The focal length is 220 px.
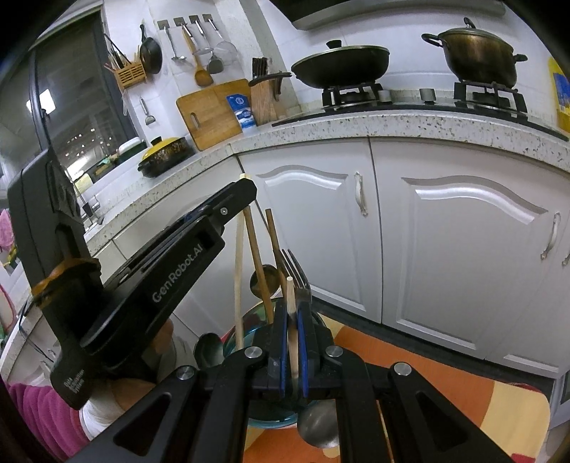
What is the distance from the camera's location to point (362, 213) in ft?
1.620

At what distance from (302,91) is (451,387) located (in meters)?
1.232

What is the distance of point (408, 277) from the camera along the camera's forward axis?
0.527m

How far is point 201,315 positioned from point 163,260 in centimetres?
72.2

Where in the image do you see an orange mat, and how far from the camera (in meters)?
(451, 390), 0.179 meters

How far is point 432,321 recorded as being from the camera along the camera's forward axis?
21.73 inches

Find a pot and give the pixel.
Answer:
(478,57)

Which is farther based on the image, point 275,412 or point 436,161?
point 436,161

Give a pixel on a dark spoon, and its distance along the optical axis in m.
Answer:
[270, 280], 0.196 m

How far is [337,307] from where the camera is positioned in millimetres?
914

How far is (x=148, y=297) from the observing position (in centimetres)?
6.9

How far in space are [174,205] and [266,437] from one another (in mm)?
594

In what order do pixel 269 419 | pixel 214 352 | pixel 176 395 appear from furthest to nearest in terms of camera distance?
pixel 214 352
pixel 269 419
pixel 176 395

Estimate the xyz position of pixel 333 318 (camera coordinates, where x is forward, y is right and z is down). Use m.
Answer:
(0.884, 0.199, 0.278)

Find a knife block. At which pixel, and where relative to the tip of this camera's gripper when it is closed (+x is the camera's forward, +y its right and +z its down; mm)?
(263, 96), offset (664, -103, -728)

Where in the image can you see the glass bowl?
[254, 321]

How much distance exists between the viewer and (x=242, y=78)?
0.845 meters

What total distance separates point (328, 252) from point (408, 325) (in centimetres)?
38.2

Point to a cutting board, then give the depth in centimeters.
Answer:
(210, 114), 78.9 centimeters

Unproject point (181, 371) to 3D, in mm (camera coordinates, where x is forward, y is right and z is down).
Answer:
(62, -37, 41)

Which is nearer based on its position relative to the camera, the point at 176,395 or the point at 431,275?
the point at 176,395

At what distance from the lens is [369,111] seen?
0.357m

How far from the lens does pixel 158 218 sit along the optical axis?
53.7 cm
